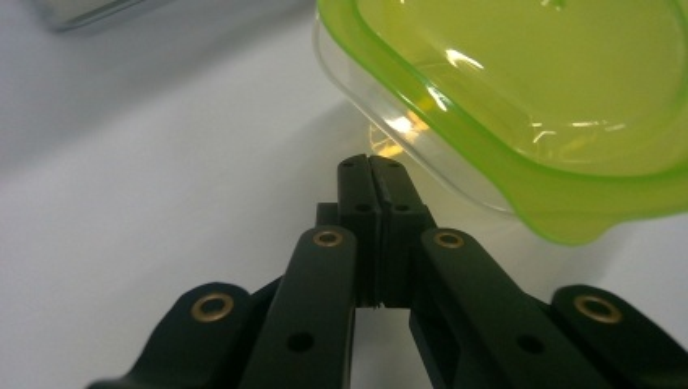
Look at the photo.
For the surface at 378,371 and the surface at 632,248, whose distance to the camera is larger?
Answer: The surface at 632,248 is farther.
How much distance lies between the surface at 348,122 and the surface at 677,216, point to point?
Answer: About 12.8 cm.
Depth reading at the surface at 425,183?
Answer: About 11.5 cm.
